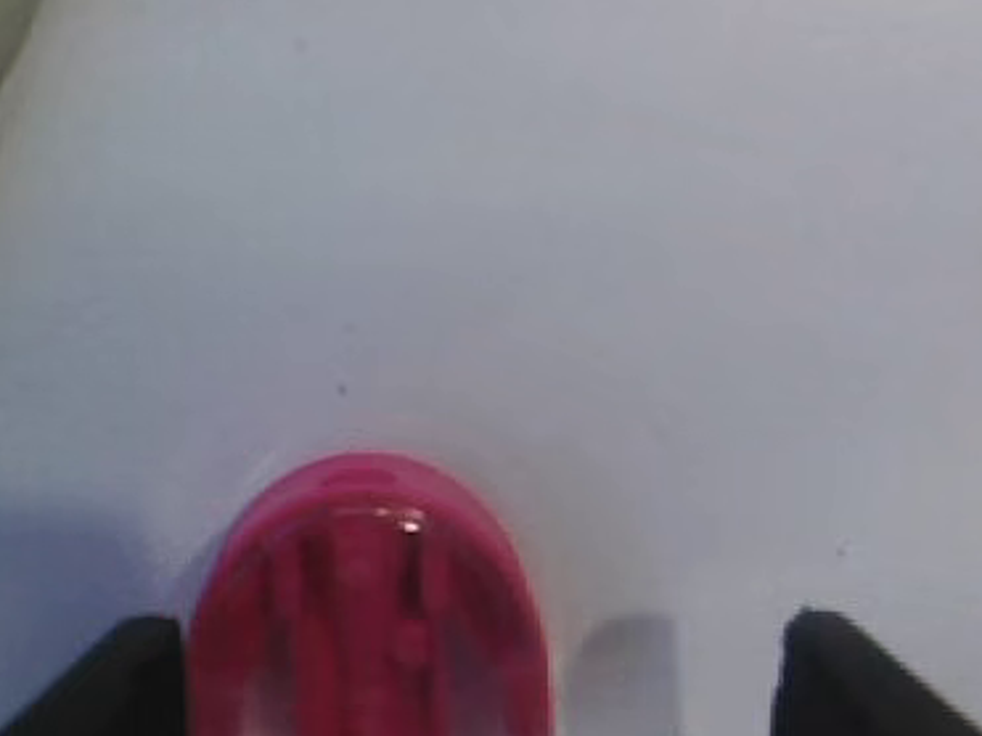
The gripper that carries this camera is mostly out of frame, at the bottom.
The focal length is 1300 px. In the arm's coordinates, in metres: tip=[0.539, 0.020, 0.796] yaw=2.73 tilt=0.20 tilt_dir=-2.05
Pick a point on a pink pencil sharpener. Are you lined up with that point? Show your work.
Pink pencil sharpener: at (369, 660)
Spot straight below the gripper: (479, 667)
Error right in the picture: about -0.011 m
Error up in the picture: about 0.001 m
Picture right, in the arm's axes = (cos(yaw), sin(yaw)) = (cos(2.73), sin(2.73)) = (-0.916, 0.400)
Picture up, in the arm's axes = (-sin(yaw), cos(yaw)) = (-0.400, -0.916)
Move = error right * picture right + error up * picture up = -0.011 * (-0.916, 0.400) + 0.001 * (-0.400, -0.916) = (0.010, -0.005) m
New position = tip + move = (0.539, 0.020) + (0.010, -0.005) = (0.549, 0.015) m
Length of the move = sqrt(0.010^2 + (-0.005)^2) = 0.011 m
Lined up (within 0.02 m)? 0.011 < 0.02, so yes
